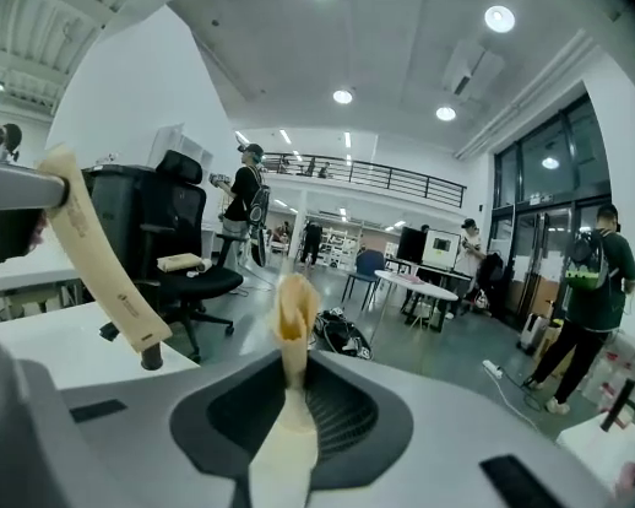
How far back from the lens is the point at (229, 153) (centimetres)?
The depth is 331.4 cm.
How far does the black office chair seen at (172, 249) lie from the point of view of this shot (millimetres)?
It's roughly 1001 mm from the lens.
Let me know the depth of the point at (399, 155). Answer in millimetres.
Depth: 5680 mm.
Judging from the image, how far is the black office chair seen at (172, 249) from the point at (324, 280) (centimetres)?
Just about 302.7 cm.
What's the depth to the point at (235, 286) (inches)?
41.7 in, roughly.
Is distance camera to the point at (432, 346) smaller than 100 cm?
No
